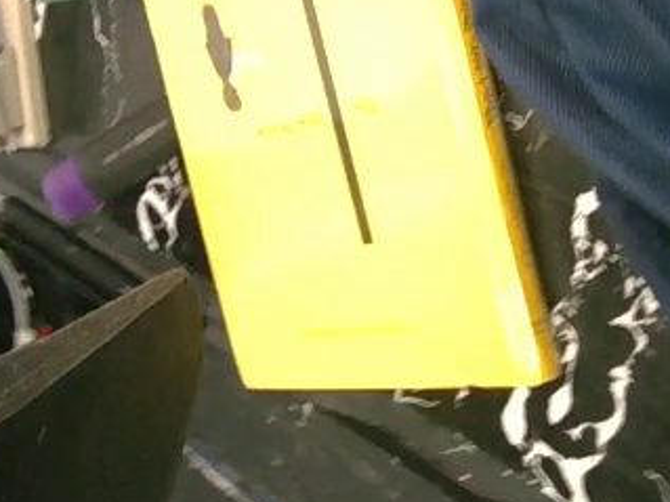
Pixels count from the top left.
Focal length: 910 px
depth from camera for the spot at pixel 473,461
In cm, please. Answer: 33.4
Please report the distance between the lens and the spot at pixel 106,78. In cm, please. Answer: 43.1
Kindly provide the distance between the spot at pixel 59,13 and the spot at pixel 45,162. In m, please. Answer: 0.082
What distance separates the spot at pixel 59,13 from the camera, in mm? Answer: 445
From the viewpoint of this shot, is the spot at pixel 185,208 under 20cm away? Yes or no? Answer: no
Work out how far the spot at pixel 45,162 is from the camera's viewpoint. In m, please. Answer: 0.489
